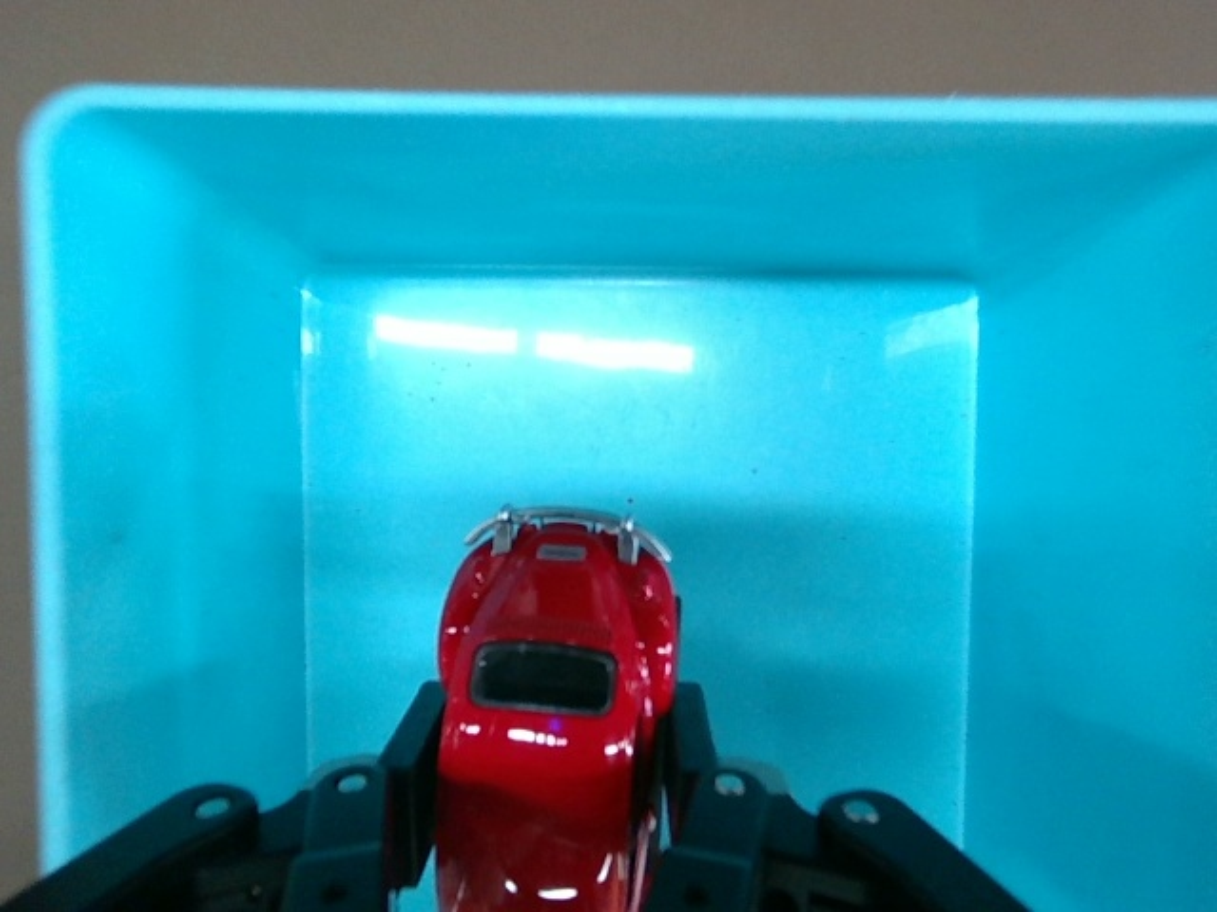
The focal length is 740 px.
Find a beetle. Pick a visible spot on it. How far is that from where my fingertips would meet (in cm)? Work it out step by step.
Where the fingertips would meet: pixel (564, 726), depth: about 16.4 cm
Beetle: pixel (548, 732), depth: about 11.7 cm
Ahead = object depth - fingertip depth = 11.7 - 16.4 = -4.7 cm
Right of the fingertips: about 0.1 cm
Down from the fingertips: about -1.6 cm
Distance = sqrt(ahead^2 + right^2 + down^2) = sqrt((-4.7)^2 + 0.1^2 + (-1.6)^2) = 5.0 cm
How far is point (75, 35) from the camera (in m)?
0.227
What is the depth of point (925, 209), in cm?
18.0
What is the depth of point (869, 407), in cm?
23.6
